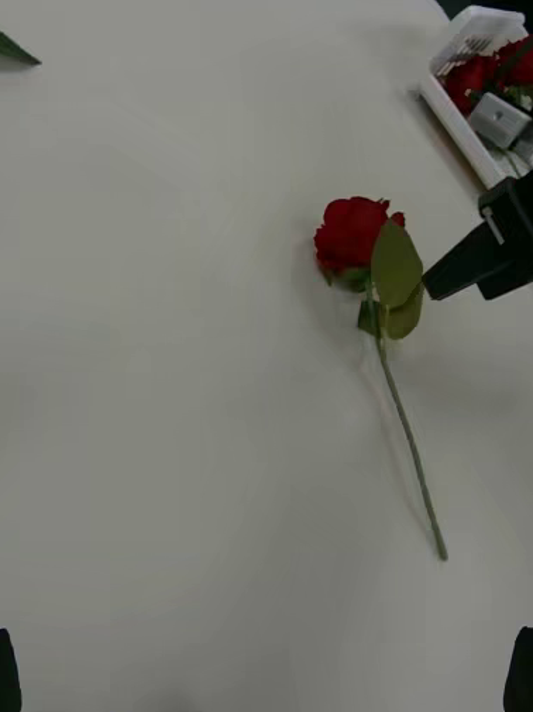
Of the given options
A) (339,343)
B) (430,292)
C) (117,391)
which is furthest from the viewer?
(339,343)

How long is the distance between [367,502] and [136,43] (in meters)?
0.43

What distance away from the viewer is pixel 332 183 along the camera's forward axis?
571mm

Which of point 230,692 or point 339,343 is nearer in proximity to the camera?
point 230,692

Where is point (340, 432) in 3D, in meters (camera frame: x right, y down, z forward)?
(0.057, 0.059, 0.425)

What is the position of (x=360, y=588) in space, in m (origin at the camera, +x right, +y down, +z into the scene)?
(0.064, 0.159, 0.372)

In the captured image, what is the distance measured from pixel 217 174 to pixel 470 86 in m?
0.53

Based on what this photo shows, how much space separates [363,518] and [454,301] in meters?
0.32

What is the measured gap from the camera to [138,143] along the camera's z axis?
1.412 ft

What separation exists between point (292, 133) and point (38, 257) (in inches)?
12.94

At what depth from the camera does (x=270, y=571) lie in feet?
1.11

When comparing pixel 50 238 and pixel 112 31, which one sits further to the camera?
pixel 112 31

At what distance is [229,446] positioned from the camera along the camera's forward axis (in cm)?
35.9

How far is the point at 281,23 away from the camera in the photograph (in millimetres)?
659

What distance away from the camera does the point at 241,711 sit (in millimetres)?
291

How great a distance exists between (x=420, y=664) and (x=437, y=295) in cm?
25.7

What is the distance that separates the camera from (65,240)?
1.160 feet

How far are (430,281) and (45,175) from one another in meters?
0.27

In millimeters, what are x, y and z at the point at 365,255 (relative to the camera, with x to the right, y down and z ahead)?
(84, -84, 469)

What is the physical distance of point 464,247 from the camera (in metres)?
0.37

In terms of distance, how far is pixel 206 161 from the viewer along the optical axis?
469 mm

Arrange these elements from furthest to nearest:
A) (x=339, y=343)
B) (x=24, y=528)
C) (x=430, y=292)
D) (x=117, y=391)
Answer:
(x=339, y=343), (x=430, y=292), (x=117, y=391), (x=24, y=528)

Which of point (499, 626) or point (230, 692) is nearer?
point (230, 692)
